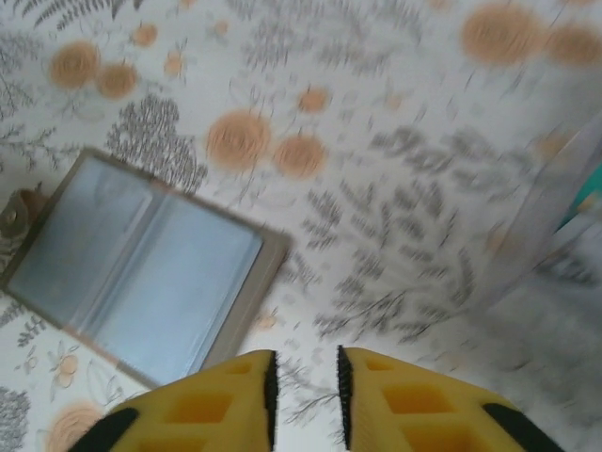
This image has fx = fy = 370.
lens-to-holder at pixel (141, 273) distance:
21.1 cm
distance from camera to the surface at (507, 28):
22.1 cm
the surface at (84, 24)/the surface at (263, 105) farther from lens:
The surface at (84, 24)
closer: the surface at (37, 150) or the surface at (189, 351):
The surface at (189, 351)
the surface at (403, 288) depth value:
19.4 cm
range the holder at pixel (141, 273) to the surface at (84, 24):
20.4 cm
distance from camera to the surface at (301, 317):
19.8 cm
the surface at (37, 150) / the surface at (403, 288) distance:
26.0 cm
